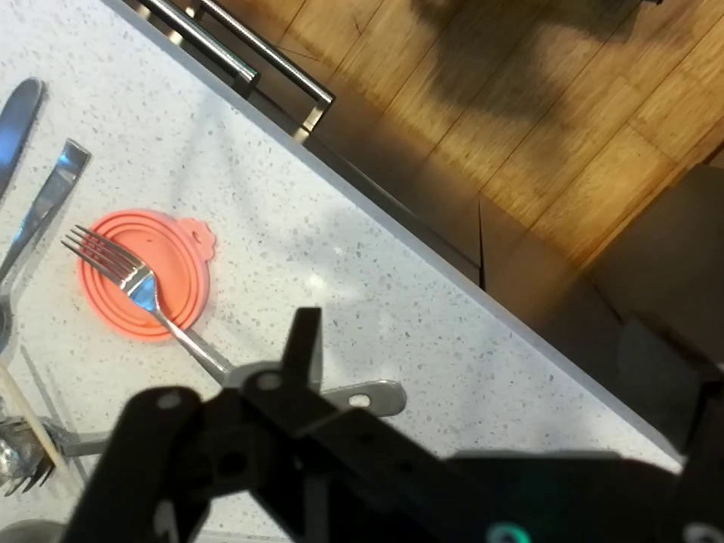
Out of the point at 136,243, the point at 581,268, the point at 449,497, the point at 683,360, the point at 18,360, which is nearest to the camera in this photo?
the point at 449,497

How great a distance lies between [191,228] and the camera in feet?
1.194

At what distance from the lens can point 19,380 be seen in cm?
42.6

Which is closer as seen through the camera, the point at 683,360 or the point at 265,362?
the point at 683,360

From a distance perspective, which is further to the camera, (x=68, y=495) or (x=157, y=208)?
(x=68, y=495)

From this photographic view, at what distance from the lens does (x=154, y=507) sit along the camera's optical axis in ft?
0.269

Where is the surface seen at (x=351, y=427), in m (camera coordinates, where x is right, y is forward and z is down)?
(-0.002, 0.094, 0.027)

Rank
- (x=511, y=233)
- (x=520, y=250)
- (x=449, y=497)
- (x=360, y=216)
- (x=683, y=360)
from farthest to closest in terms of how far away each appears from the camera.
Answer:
1. (x=511, y=233)
2. (x=520, y=250)
3. (x=360, y=216)
4. (x=683, y=360)
5. (x=449, y=497)

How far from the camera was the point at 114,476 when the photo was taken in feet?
0.290

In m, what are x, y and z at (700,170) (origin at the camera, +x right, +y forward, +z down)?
(0.642, 1.045, -0.192)

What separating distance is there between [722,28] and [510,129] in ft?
1.358

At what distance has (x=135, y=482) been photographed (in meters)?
0.087

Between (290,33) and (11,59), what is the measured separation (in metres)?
0.914

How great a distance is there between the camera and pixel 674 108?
1.090m

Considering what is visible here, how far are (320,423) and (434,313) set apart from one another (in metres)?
0.260

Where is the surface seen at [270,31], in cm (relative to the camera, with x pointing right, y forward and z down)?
(-19.7, 119.5, -51.7)

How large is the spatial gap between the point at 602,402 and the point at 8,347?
1.393 feet

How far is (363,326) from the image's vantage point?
362mm

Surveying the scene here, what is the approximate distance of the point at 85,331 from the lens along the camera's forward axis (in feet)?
1.323

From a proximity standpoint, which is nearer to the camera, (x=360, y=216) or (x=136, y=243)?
(x=360, y=216)

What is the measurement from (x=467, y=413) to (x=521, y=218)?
2.995ft

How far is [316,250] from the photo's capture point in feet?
1.162

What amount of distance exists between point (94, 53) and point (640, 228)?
1029 millimetres
